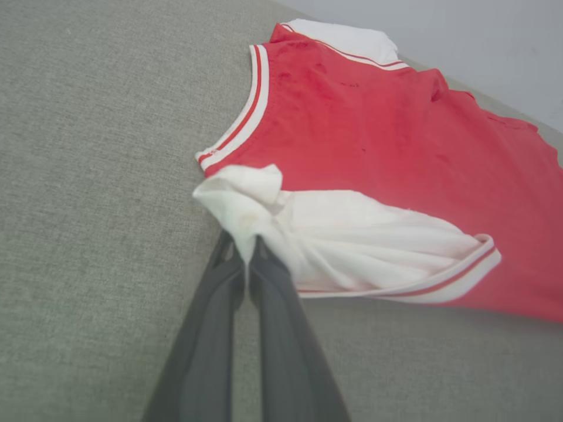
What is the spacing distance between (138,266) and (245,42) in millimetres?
234

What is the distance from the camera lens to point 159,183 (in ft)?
0.544

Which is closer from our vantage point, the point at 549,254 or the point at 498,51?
the point at 549,254

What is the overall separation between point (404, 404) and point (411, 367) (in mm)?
21

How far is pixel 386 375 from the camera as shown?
17.3 cm

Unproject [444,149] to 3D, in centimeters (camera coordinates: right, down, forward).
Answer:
(15.9, -6.1, 29.2)

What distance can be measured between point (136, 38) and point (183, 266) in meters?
0.199

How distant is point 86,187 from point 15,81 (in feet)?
0.326

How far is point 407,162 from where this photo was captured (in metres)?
0.262

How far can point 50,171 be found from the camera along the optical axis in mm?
147

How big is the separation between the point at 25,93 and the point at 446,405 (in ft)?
1.067

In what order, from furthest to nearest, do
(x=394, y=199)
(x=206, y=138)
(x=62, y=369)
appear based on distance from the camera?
(x=394, y=199) > (x=206, y=138) > (x=62, y=369)

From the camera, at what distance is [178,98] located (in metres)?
0.203

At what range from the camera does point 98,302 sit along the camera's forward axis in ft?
0.436

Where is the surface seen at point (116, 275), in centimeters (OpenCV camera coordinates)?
(-8.3, 3.2, 14.0)

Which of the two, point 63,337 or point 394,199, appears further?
point 394,199

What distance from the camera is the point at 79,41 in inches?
7.96

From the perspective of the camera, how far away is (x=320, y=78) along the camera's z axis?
259 mm

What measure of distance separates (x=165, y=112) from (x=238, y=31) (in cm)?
14.6

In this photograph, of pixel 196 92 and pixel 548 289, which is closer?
pixel 196 92

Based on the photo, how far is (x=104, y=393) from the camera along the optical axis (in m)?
0.124

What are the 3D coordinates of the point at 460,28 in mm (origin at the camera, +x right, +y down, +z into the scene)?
(354, -363, 575)

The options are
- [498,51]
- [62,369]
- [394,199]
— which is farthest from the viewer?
[498,51]
